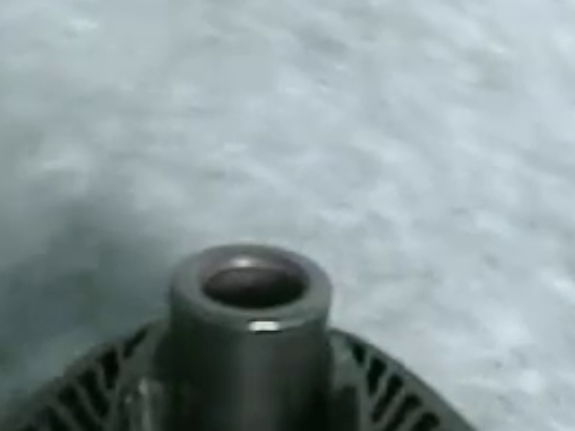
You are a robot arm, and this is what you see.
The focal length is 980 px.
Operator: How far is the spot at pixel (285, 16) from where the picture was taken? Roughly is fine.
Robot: 23 cm
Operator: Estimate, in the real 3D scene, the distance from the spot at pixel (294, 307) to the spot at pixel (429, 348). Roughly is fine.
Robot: 8 cm
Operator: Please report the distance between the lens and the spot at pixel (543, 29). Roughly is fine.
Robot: 24 cm
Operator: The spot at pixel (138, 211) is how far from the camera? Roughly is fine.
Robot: 19 cm
